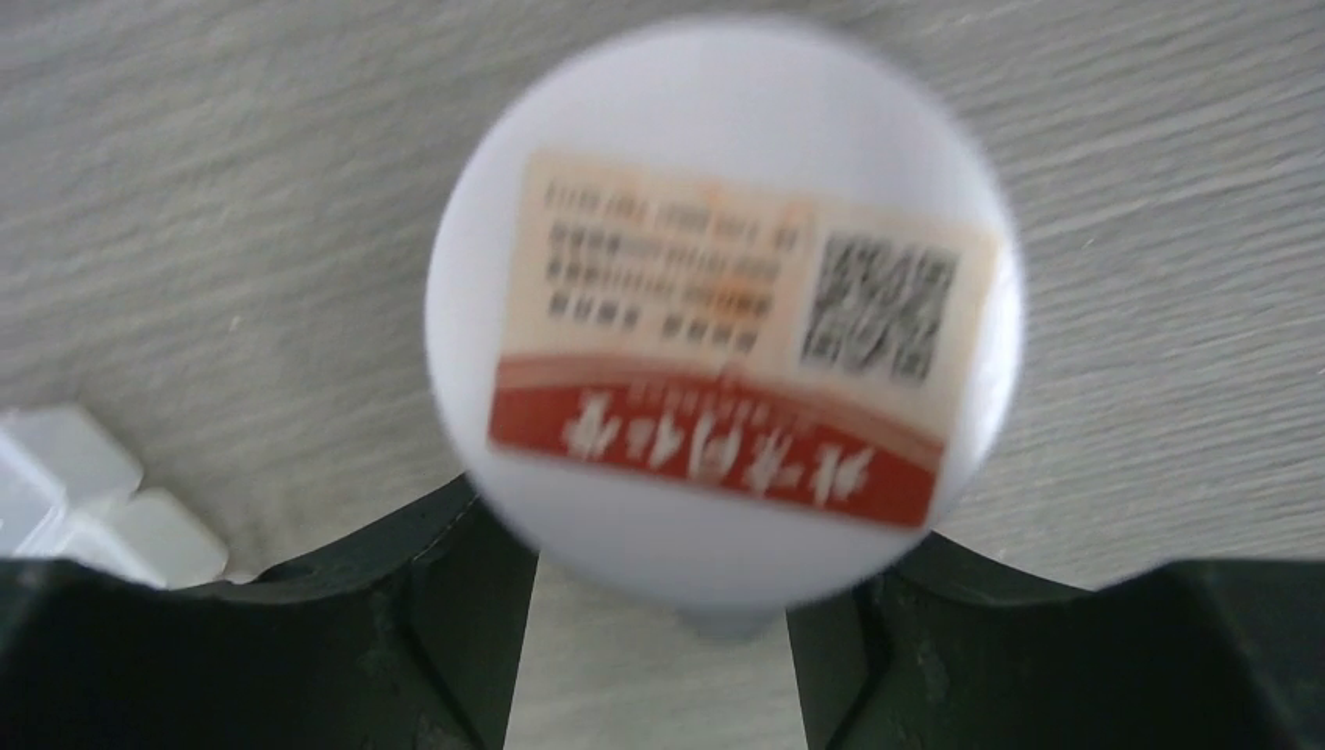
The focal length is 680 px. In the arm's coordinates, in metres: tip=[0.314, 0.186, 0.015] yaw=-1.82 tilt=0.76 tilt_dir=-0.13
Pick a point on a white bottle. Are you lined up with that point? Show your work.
White bottle: pixel (727, 313)
Spot straight below the gripper: (656, 447)
Offset right in the picture ≈ 0.017 m
Offset up in the picture ≈ 0.033 m
Picture right, in the arm's axes = (cos(yaw), sin(yaw)) = (cos(-1.82), sin(-1.82)) = (-0.247, -0.969)
Picture up, in the arm's axes = (-sin(yaw), cos(yaw)) = (0.969, -0.247)
Move = offset right × picture right + offset up × picture up = 0.017 × (-0.247, -0.969) + 0.033 × (0.969, -0.247) = (0.028, -0.025) m
New position = tip + move = (0.314, 0.186) + (0.028, -0.025) = (0.342, 0.161) m
Distance to move = √(0.028² + (-0.025)²) = 0.038 m
Lined up (within 0.02 m)? 0.038 ≥ 0.02, so no
